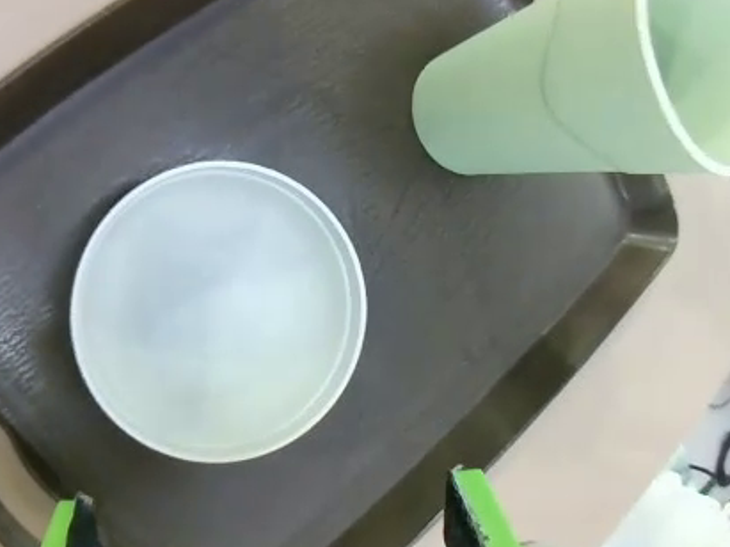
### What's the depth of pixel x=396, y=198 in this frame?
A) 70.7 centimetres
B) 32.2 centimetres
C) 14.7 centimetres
B

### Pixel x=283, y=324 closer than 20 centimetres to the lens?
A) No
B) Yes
A

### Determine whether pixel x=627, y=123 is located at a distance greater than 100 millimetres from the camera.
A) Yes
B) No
A

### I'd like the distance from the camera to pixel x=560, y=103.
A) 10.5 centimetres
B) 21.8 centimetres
B

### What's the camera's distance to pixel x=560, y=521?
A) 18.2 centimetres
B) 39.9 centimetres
B

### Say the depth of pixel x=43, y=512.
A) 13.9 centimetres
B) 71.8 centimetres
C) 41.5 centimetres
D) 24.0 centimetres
D

